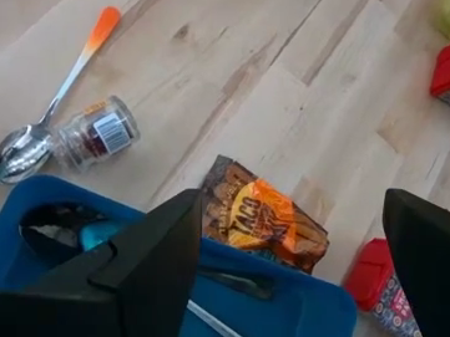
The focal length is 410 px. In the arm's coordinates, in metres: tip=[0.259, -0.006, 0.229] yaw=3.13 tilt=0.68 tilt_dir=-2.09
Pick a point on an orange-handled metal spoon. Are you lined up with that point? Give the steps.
Orange-handled metal spoon: pixel (23, 153)
Where the gripper would land, going straight down: (166, 222)
Error right in the image ≈ -0.107 m
Error up in the image ≈ 0.046 m
Image right, in the arm's axes = (cos(yaw), sin(yaw)) = (cos(3.13), sin(3.13)) = (-1.000, 0.012)
Image up, in the arm's axes = (-sin(yaw), cos(yaw)) = (-0.012, -1.000)
Move = error right × image right + error up × image up = -0.107 × (-1.000, 0.012) + 0.046 × (-0.012, -1.000) = (0.106, -0.047) m
Goal = tip + move = (0.259, -0.006) + (0.106, -0.047) = (0.365, -0.053) m
Distance to move = √(0.106² + (-0.047)²) = 0.116 m
Lined up (within 0.02 m)? 0.116 ≥ 0.02, so no
